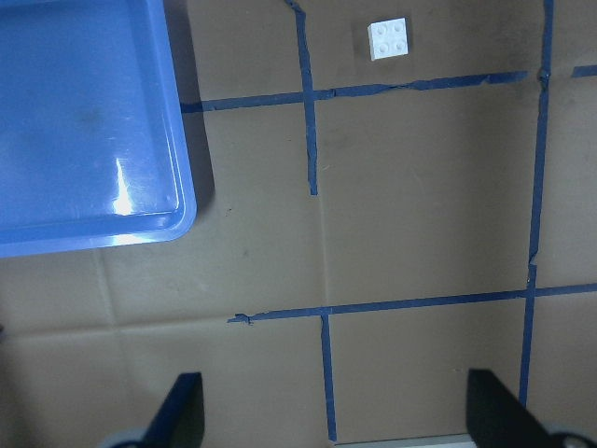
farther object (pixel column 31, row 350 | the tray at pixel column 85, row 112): Pixel column 31, row 350
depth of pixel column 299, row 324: 20.0 inches
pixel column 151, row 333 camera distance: 20.1 inches
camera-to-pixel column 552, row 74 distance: 17.1 inches
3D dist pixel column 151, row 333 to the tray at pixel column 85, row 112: 10.1 inches
